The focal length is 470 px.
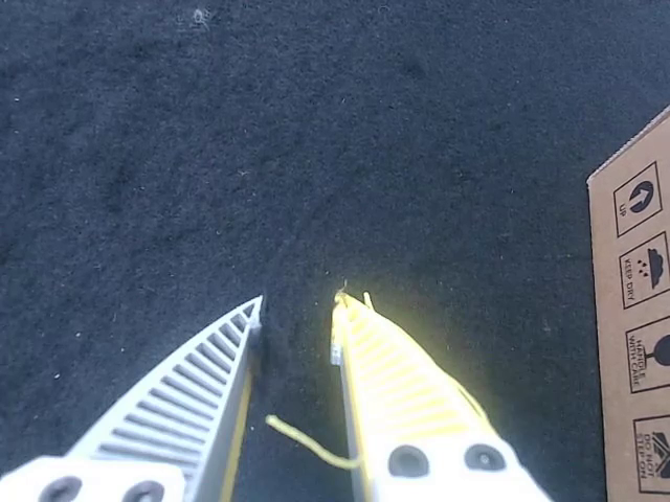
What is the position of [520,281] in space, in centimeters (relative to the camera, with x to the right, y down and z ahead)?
(8.3, 1.6, 20.0)

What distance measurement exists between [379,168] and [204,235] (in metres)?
0.083

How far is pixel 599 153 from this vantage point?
23.9cm

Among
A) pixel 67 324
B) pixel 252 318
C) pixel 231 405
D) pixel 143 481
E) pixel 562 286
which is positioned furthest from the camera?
pixel 562 286

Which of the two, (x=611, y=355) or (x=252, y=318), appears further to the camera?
(x=611, y=355)

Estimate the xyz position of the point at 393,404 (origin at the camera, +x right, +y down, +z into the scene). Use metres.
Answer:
(0.013, 0.030, 0.091)

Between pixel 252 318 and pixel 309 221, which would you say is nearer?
pixel 252 318

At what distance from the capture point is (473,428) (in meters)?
0.081

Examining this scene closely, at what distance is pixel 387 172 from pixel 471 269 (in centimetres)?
5.6

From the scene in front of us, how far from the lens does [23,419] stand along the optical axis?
0.497 feet

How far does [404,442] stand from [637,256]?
15.5cm

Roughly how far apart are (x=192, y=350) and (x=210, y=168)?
0.110 meters

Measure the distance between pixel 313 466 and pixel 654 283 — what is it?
5.42 inches

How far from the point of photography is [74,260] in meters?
0.176

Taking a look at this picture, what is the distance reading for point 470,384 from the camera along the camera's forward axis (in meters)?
0.178

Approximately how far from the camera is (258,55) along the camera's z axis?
9.13 inches

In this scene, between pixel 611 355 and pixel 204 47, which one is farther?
pixel 204 47

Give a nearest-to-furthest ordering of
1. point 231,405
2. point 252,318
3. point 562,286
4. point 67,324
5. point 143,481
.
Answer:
point 143,481, point 231,405, point 252,318, point 67,324, point 562,286

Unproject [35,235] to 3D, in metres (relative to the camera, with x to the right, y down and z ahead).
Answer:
(-0.107, -0.003, 0.177)

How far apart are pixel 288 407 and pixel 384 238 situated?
0.078 metres

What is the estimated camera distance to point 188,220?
18.9 centimetres

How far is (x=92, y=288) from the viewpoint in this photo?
0.172 metres

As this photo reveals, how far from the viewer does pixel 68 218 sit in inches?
7.17
